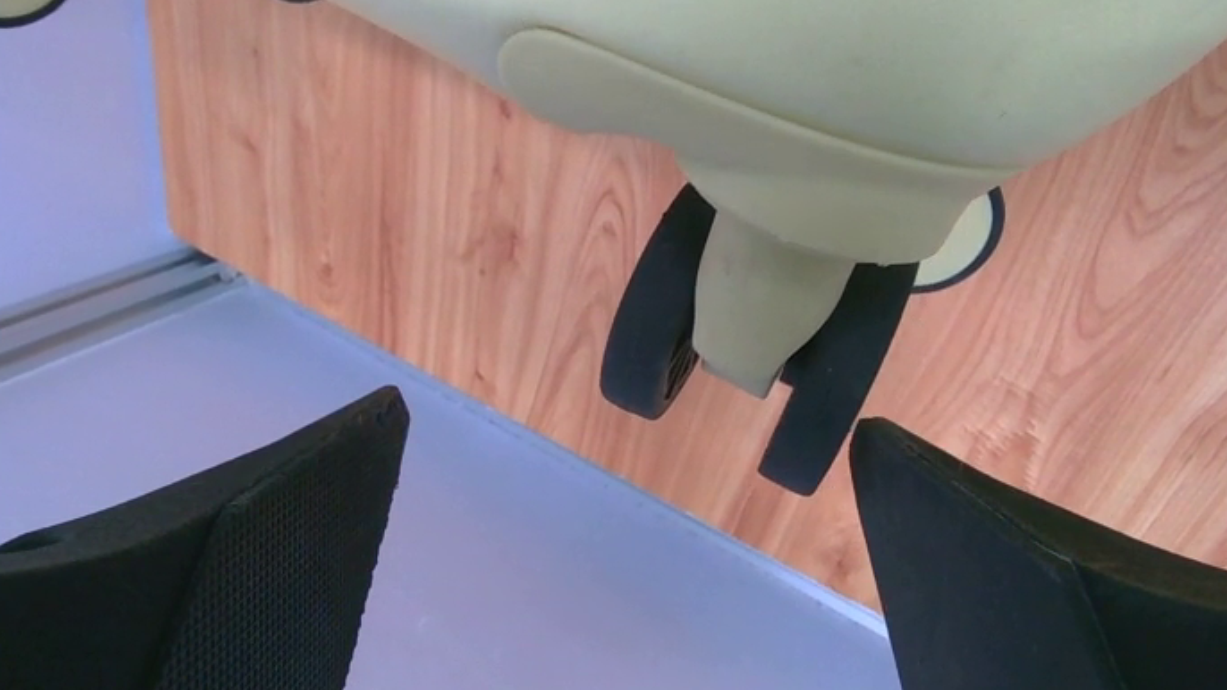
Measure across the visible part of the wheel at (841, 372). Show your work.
Physical span: about 1.6 cm
Opposite edges: (796, 353), (872, 386)
Apparent span = sqrt((872 - 796)^2 + (386 - 353)^2) = 83 px
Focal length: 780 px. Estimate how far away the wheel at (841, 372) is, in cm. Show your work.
Depth = focal length * physical span / apparent span = 780 * 1.6 / 83 = 15.0 cm
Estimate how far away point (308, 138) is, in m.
0.447
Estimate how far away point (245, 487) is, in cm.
10.0
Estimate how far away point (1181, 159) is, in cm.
25.8
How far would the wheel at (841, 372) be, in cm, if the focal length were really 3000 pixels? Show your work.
Depth = focal length * physical span / apparent span = 3000 * 1.6 / 83 = 57.8 cm
